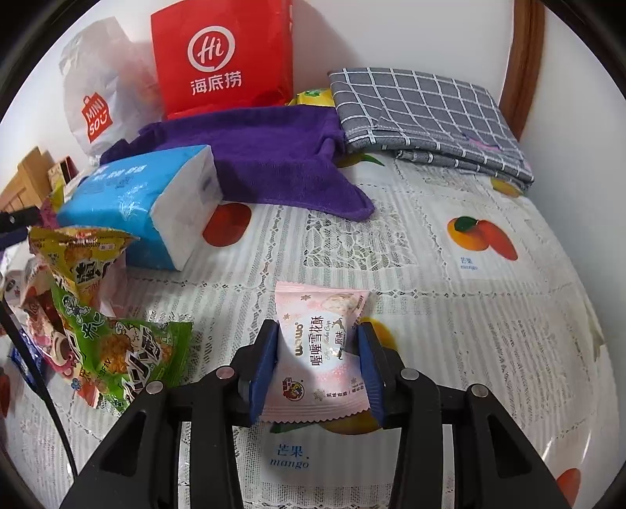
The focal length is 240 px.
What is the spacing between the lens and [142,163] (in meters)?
0.141

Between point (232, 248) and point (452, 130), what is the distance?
349 mm

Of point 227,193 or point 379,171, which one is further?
point 379,171

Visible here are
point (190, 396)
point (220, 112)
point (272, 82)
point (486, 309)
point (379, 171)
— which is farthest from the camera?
point (220, 112)

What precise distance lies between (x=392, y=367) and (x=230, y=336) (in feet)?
0.287

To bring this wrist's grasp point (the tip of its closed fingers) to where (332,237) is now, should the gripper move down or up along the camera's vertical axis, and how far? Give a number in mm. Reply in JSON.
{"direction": "up", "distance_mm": 57}

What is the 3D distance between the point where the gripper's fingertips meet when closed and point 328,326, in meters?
0.024

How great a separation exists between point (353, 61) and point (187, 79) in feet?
0.979

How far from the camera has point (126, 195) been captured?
0.115 metres

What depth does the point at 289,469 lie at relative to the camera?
0.077 m

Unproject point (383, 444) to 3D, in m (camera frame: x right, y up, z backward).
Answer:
(0.030, -0.082, -0.085)

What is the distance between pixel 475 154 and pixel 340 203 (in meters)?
0.230

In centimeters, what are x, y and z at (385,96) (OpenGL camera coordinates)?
(10.8, 27.1, -30.4)

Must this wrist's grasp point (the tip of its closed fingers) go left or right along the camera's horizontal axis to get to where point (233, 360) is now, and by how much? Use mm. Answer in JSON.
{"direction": "left", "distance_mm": 33}

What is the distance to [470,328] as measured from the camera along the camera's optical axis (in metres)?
0.125

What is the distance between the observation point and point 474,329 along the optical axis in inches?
4.90

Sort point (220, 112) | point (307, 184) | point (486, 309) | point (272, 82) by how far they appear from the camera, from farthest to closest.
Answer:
point (220, 112) → point (272, 82) → point (307, 184) → point (486, 309)

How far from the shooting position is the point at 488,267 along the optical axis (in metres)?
0.157

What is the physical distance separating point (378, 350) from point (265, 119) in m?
0.360

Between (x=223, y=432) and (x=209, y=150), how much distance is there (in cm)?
18.8

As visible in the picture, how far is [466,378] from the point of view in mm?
104

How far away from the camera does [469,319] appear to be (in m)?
0.129

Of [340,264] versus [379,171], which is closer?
[340,264]

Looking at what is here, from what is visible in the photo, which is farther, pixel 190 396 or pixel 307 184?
pixel 307 184

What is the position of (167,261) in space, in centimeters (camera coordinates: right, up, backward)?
(-10.2, 0.3, -14.1)

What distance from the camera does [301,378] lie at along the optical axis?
0.097m

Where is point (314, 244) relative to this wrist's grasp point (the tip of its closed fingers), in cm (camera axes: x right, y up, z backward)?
(-0.3, 5.2, -3.9)
